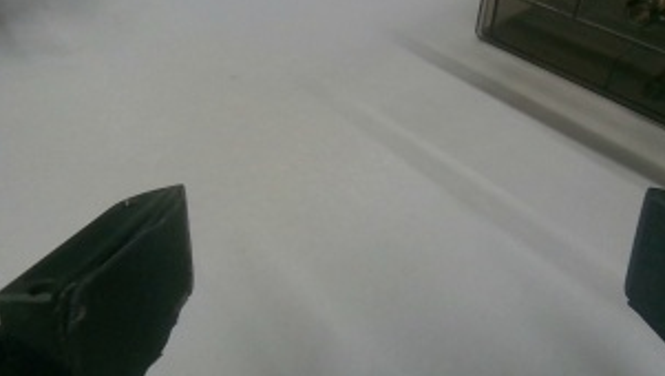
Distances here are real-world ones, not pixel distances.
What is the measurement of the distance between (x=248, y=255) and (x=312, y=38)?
0.16m

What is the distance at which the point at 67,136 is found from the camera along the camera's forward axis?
0.24m

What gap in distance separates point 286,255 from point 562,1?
135 mm

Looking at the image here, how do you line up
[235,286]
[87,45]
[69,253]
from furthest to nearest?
[87,45] → [235,286] → [69,253]

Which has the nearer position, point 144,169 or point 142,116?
point 144,169

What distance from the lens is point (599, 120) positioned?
0.23 m

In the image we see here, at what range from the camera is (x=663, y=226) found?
0.08m

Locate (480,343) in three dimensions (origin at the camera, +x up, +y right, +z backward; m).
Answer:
(-0.050, 0.048, -0.153)

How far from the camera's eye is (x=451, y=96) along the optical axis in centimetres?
24.5

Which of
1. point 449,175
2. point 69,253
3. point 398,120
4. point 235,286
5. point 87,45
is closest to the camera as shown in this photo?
point 69,253

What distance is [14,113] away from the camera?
10.02 inches

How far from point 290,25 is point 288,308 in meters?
0.20

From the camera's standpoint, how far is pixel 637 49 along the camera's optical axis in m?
0.21

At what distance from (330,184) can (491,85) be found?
0.358ft

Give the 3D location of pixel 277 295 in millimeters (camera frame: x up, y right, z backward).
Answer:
(-38, -19, -171)

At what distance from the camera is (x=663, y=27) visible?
135 mm

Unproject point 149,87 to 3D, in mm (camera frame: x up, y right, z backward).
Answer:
(54, -99, -264)

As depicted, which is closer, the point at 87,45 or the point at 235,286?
the point at 235,286

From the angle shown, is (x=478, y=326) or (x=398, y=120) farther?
(x=398, y=120)

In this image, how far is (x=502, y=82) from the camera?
251 mm

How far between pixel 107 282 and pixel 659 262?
0.09 m

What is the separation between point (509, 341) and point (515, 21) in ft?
0.59

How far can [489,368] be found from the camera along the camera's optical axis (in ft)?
0.48
